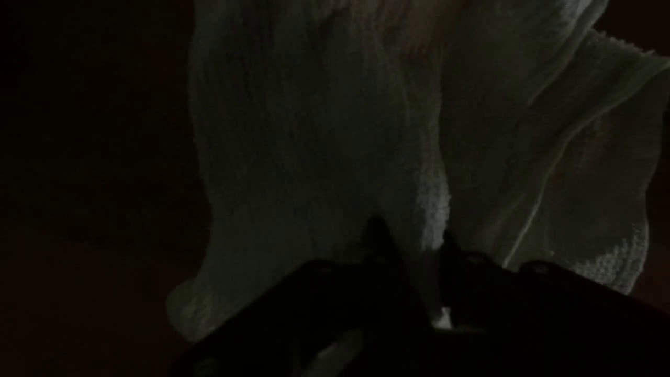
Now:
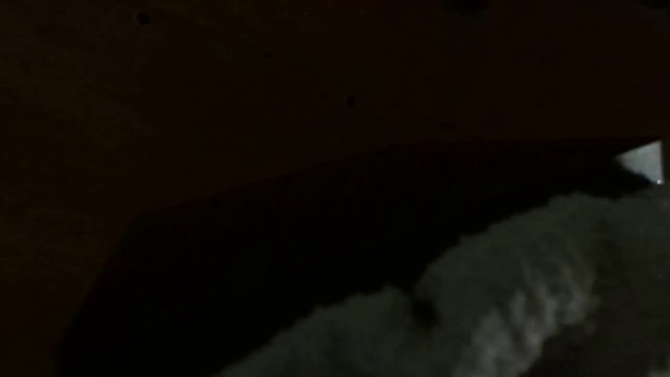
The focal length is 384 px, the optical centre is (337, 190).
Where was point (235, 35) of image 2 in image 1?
out of view
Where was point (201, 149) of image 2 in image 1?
out of view
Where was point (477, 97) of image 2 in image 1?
out of view
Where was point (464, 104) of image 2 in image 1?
out of view
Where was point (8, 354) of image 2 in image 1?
out of view
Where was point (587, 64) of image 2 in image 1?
out of view
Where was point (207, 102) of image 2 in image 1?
out of view
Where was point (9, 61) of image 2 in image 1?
out of view
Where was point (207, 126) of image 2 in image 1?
out of view
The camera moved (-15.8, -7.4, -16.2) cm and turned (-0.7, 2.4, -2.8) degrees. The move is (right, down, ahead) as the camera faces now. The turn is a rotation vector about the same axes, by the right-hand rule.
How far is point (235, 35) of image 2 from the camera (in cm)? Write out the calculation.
In image 1: out of view, so can't triangulate
Depth by eye: about 27.8 cm
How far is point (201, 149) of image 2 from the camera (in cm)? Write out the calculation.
In image 1: out of view, so can't triangulate
Depth by eye: about 29.5 cm
